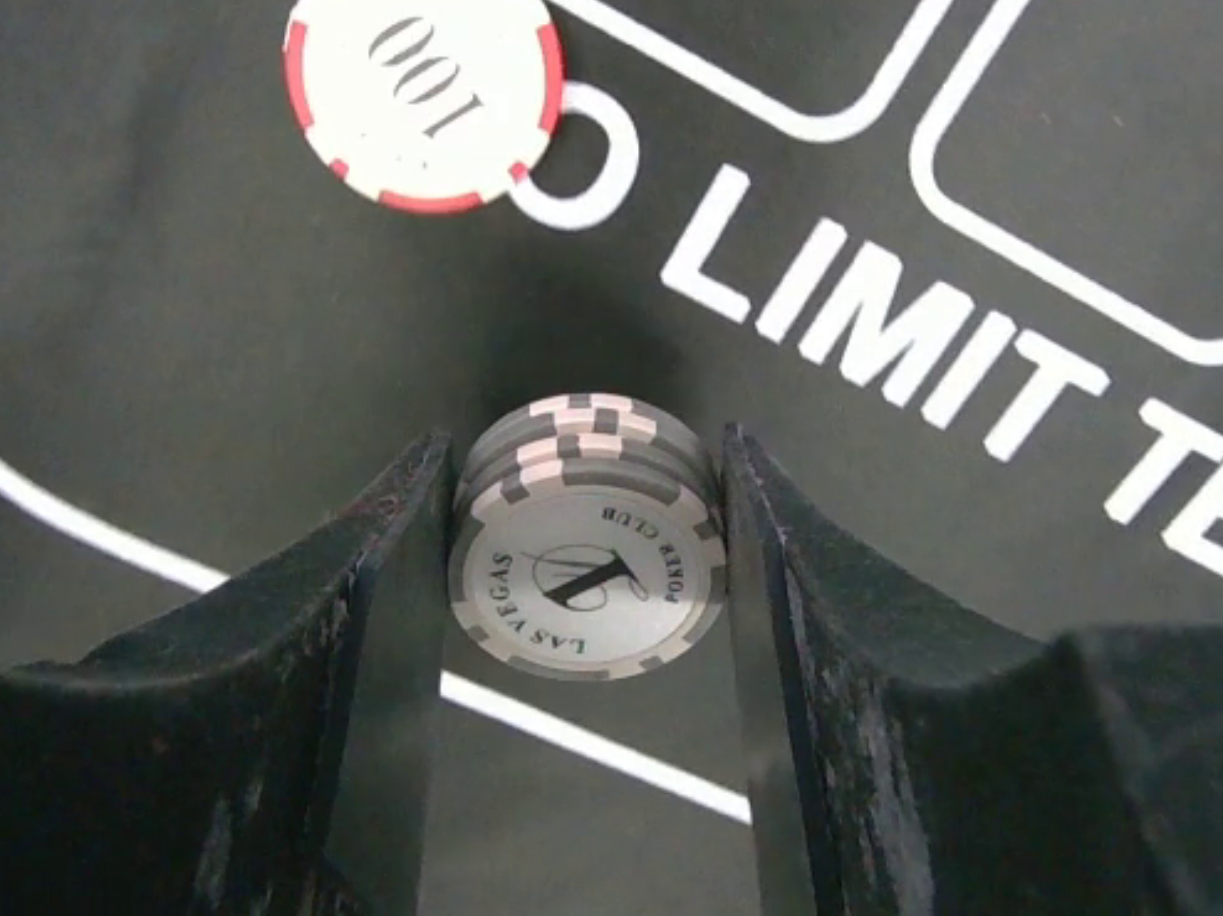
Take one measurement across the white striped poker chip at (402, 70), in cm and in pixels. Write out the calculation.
Real span ≈ 4.0 cm
Edges: (285, 70), (560, 70)
Span in the image = 560 − 285 = 275 px
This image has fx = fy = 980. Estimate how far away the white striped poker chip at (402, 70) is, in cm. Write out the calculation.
Distance from the camera = focal length × real span / span in the image = 980 × 4.0 / 275 = 14.3 cm
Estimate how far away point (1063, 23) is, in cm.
14.5
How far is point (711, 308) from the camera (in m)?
0.162
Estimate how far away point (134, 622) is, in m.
0.186
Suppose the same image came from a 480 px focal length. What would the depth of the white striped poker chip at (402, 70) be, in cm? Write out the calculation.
Distance from the camera = focal length × real span / span in the image = 480 × 4.0 / 275 = 7.0 cm
